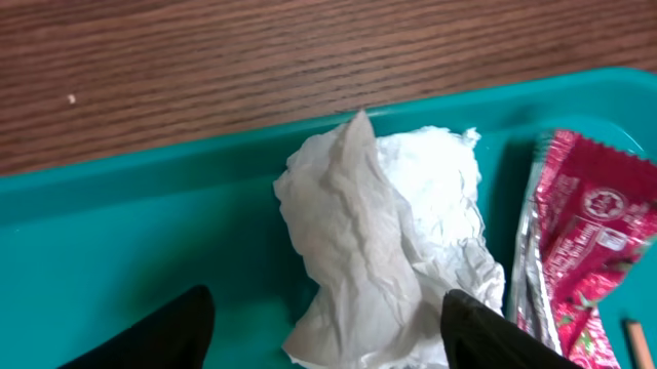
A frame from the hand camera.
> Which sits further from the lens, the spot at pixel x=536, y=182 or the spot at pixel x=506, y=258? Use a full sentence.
In terms of distance to the camera, between the spot at pixel x=506, y=258 and the spot at pixel x=536, y=182 the larger belongs to the spot at pixel x=506, y=258.
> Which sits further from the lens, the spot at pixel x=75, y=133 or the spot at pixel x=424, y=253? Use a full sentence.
In terms of distance to the camera, between the spot at pixel x=424, y=253 and the spot at pixel x=75, y=133 the larger belongs to the spot at pixel x=75, y=133.
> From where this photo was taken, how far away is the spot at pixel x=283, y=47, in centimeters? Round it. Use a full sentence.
The spot at pixel x=283, y=47 sits 13 centimeters from the camera.
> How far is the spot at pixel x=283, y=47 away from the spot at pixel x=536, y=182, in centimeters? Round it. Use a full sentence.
The segment joining the spot at pixel x=283, y=47 and the spot at pixel x=536, y=182 has a length of 10 centimeters.
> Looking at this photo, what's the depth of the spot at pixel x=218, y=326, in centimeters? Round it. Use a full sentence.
The depth at the spot at pixel x=218, y=326 is 12 centimeters.
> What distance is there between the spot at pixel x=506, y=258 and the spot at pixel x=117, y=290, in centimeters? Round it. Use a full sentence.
The Euclidean distance from the spot at pixel x=506, y=258 to the spot at pixel x=117, y=290 measures 15 centimeters.
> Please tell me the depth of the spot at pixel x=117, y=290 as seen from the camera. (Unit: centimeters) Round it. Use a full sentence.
In this image, the depth of the spot at pixel x=117, y=290 is roughly 12 centimeters.
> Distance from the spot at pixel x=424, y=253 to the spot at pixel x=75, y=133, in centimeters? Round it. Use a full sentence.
The real-world distance between the spot at pixel x=75, y=133 and the spot at pixel x=424, y=253 is approximately 13 centimeters.
